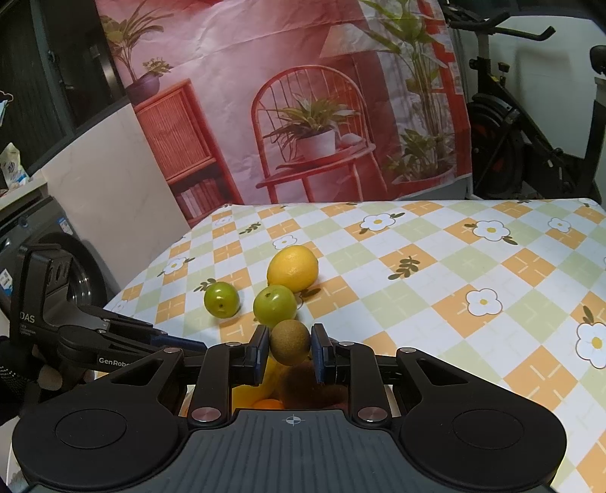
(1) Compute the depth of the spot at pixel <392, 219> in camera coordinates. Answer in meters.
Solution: about 0.419 meters
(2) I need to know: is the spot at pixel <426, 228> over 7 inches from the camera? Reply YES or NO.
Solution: YES
